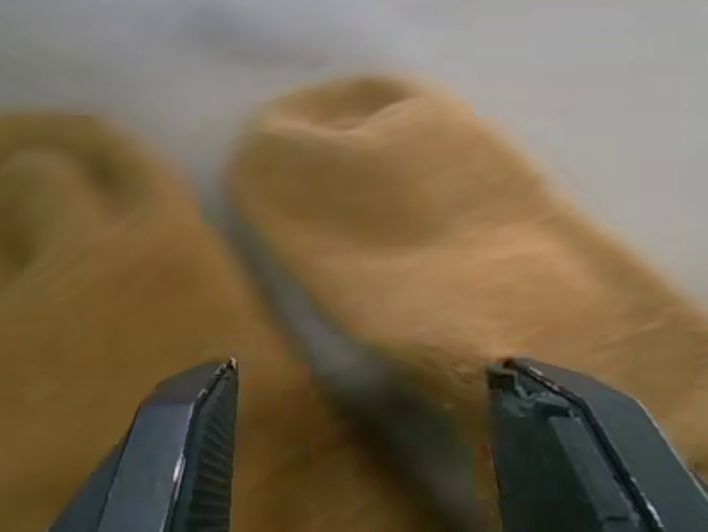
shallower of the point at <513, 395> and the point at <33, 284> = The point at <513, 395>.
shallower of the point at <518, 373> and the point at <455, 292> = The point at <518, 373>.
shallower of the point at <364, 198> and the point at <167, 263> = The point at <167, 263>.
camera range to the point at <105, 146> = 5.6 in.
